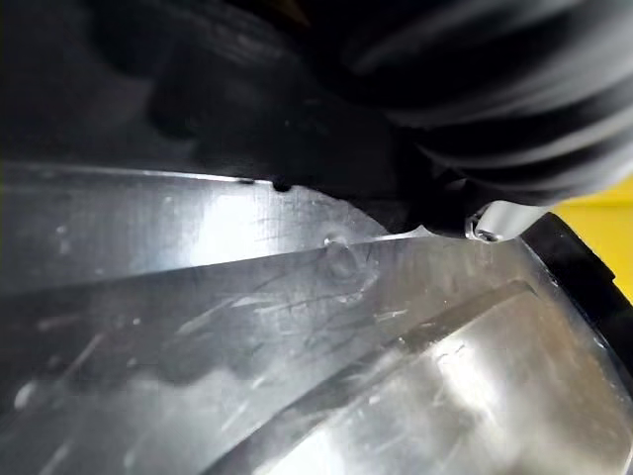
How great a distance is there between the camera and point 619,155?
0.08 m

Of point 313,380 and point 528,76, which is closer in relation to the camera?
point 528,76

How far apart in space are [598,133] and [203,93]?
91mm

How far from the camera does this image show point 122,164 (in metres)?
0.08

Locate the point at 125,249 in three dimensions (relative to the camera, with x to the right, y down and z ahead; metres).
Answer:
(-0.049, -0.001, 0.078)

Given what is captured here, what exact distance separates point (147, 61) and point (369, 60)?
0.158ft

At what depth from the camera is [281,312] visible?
3.92 inches

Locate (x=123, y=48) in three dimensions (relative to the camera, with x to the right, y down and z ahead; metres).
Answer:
(-0.040, -0.041, 0.062)

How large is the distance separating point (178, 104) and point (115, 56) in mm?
14

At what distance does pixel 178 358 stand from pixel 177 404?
21mm

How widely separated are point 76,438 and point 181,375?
0.077 ft

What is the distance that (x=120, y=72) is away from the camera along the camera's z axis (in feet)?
0.21

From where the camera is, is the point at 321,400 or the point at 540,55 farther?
the point at 321,400

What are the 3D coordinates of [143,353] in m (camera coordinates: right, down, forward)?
(-0.045, 0.025, 0.078)

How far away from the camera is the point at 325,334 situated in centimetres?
10.4

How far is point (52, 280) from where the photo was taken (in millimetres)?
69

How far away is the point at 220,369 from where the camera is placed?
86 mm

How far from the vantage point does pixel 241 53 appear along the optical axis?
7.1 centimetres

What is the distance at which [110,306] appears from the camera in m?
0.08

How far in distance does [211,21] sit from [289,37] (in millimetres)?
17

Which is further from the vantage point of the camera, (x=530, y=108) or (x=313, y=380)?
(x=313, y=380)
